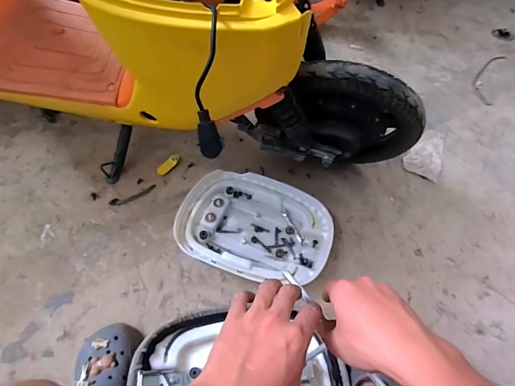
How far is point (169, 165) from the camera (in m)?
0.957
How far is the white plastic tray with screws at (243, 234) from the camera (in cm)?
85.1
